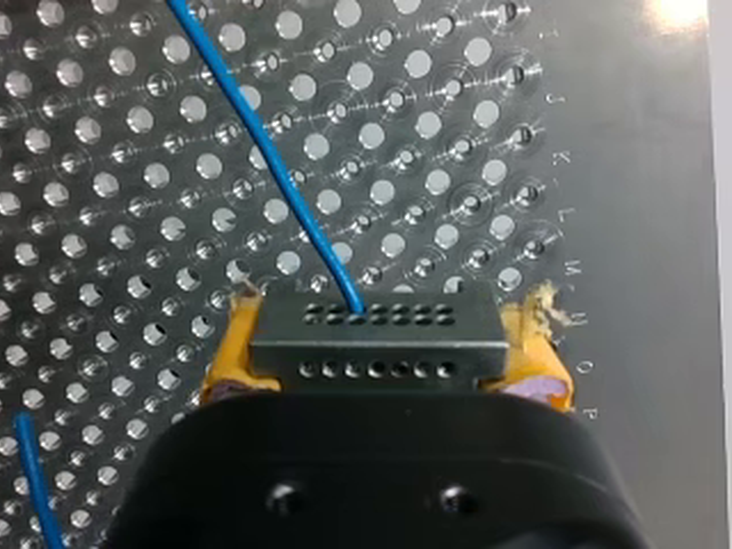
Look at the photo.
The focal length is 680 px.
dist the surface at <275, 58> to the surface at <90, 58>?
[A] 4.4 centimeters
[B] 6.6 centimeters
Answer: [B]
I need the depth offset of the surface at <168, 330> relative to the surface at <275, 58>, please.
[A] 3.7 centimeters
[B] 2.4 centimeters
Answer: [A]
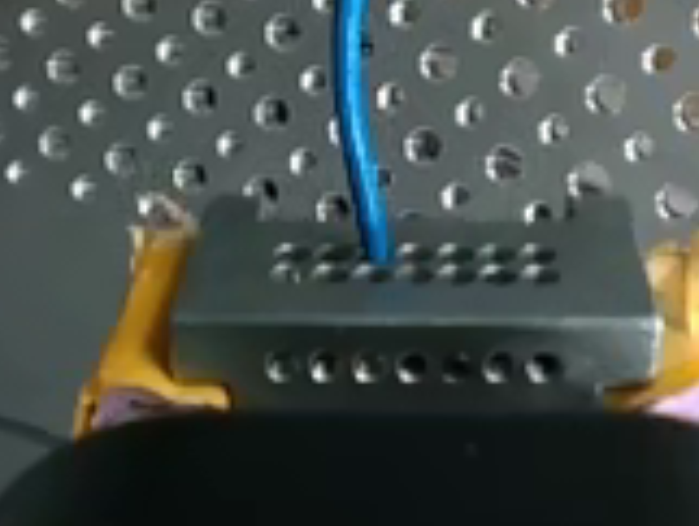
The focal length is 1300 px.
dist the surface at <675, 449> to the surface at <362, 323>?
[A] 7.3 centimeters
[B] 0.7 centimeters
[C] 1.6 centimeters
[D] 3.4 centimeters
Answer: [D]
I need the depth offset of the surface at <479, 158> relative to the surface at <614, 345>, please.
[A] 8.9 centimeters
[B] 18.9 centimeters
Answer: [B]
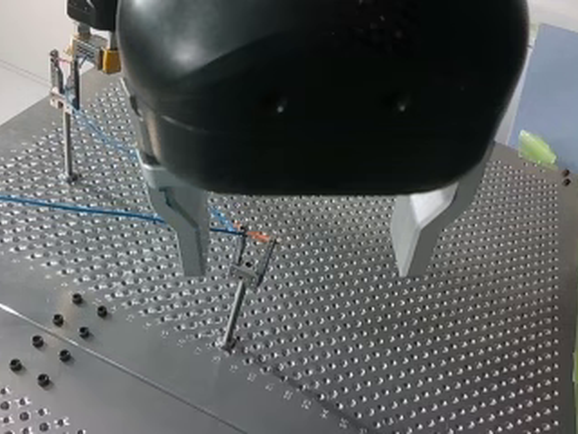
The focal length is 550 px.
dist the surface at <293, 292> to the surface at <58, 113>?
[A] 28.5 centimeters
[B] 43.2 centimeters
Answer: [B]
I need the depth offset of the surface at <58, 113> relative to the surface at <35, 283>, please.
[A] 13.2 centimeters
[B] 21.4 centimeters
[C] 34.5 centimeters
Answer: [B]
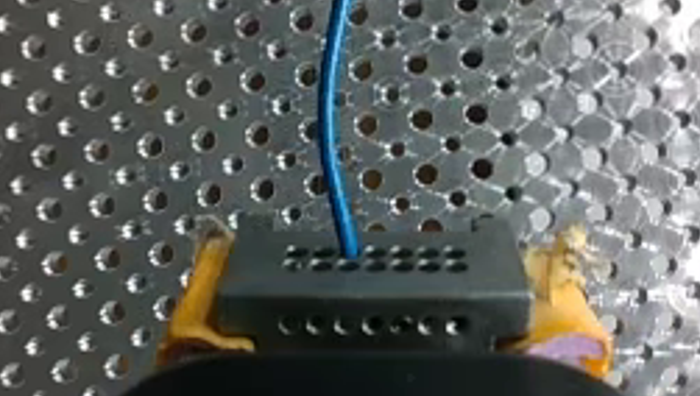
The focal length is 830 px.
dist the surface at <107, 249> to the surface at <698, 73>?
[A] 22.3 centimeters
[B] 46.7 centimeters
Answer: [A]
